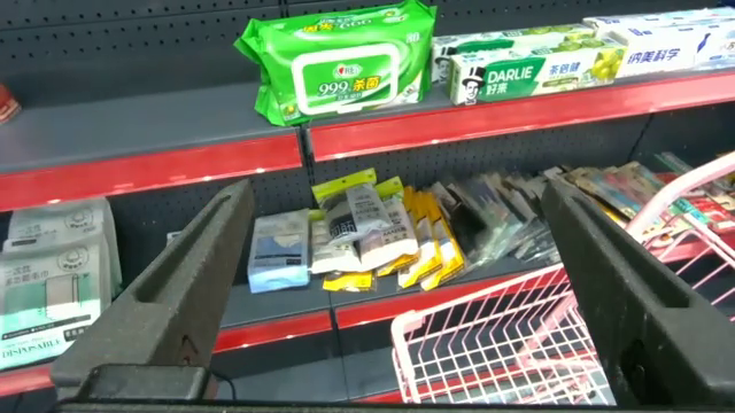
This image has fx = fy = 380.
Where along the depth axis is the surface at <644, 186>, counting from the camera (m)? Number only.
1.047
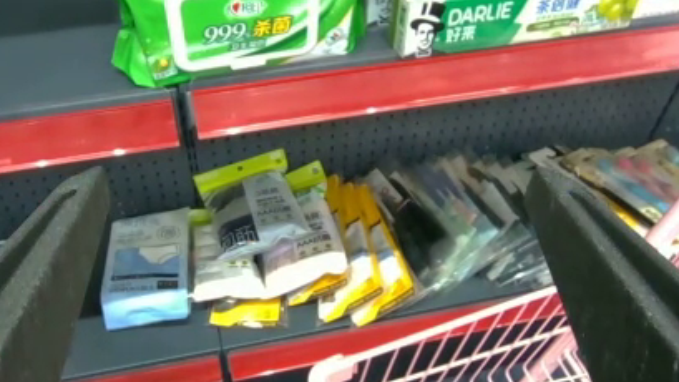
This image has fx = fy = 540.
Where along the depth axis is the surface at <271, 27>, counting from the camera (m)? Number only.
0.430
